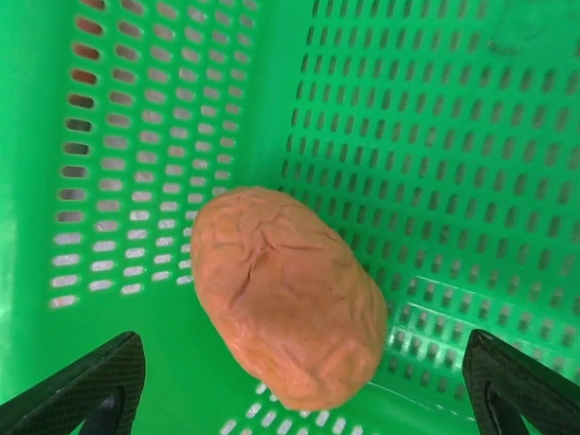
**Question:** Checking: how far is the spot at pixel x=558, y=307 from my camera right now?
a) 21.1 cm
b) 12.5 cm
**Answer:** b) 12.5 cm

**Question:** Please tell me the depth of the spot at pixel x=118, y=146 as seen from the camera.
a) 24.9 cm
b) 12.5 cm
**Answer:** b) 12.5 cm

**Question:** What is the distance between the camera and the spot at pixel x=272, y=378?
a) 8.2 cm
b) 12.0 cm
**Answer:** b) 12.0 cm

